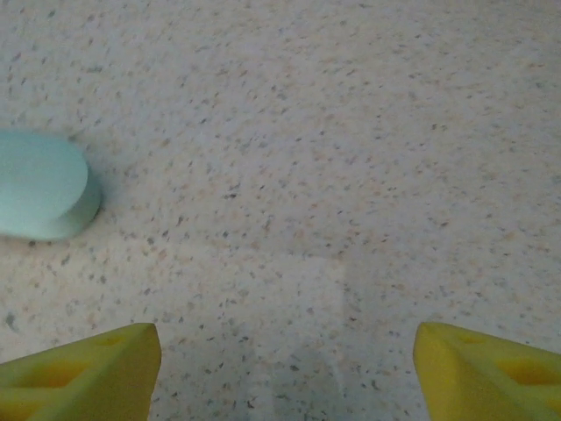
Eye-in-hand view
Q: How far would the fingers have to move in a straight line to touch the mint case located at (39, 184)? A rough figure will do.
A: 4 in
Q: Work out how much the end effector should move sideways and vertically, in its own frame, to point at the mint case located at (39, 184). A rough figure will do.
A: 4 in left / 1 in up
